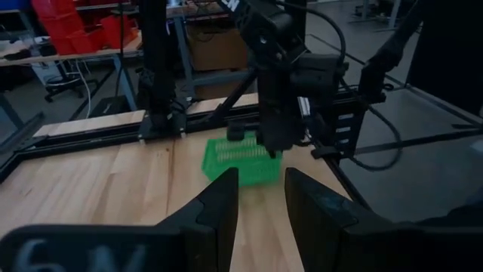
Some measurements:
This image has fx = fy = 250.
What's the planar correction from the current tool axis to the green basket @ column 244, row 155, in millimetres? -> 9 millimetres left; 137 millimetres down.
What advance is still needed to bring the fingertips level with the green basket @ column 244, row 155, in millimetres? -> 339 millimetres.
